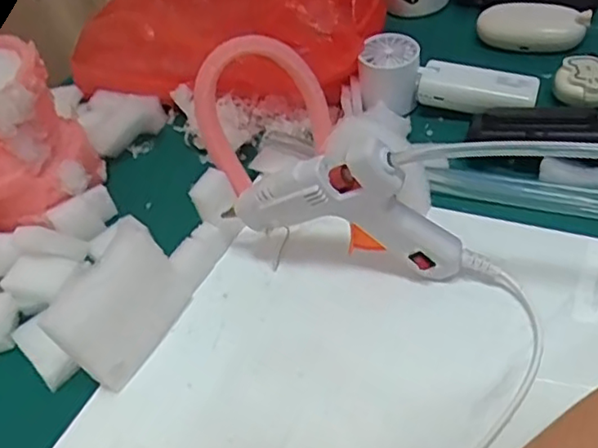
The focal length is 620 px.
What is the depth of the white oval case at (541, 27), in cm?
59.9
